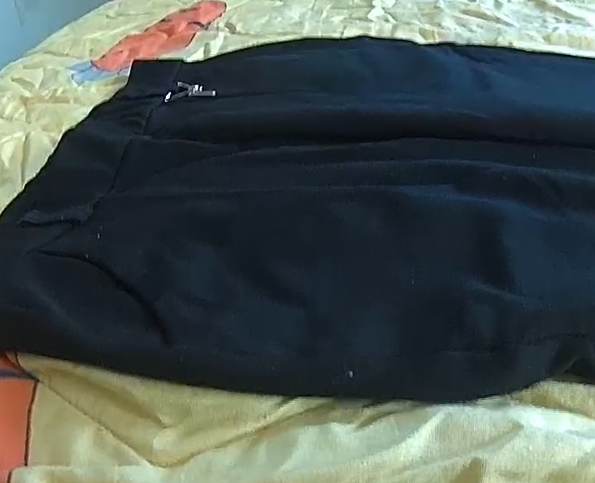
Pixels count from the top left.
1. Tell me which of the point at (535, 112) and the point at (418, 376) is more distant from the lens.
point at (535, 112)
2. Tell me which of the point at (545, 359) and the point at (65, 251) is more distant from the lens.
point at (65, 251)
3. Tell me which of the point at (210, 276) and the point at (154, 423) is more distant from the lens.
point at (210, 276)
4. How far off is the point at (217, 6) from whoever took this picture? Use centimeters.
65.6
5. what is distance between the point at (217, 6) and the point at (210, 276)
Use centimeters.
49.9
